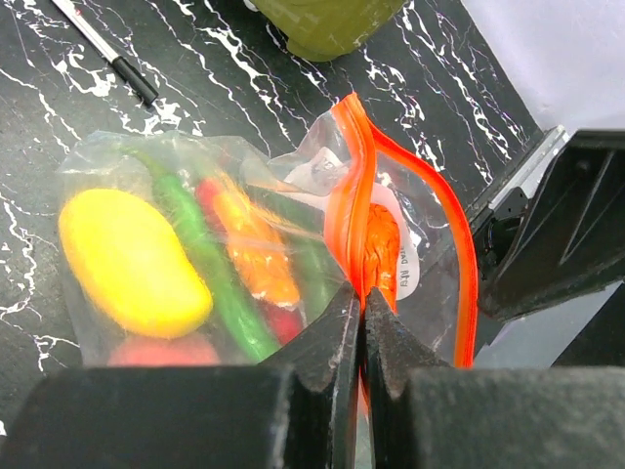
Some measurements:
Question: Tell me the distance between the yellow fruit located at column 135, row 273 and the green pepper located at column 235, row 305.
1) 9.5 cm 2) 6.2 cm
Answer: 2)

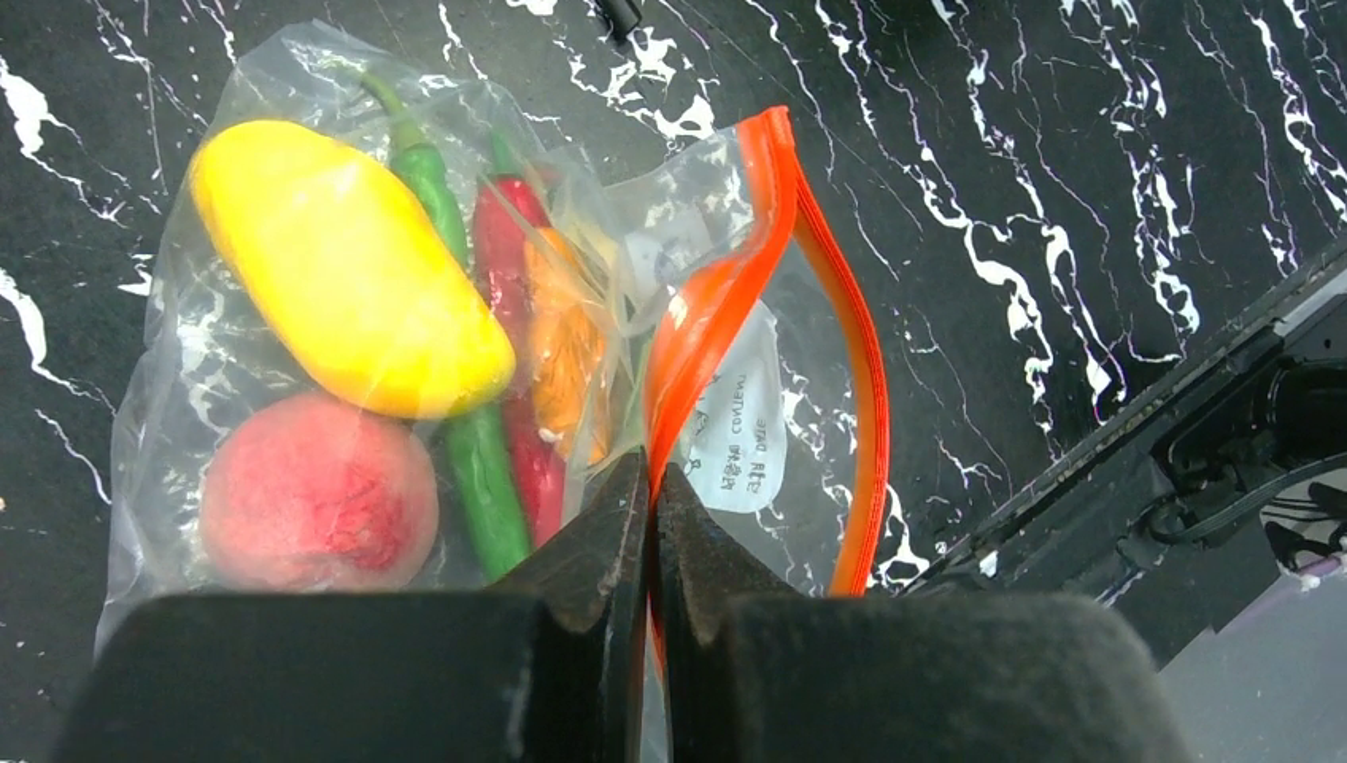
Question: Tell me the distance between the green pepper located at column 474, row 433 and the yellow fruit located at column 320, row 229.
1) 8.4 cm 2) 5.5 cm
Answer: 1)

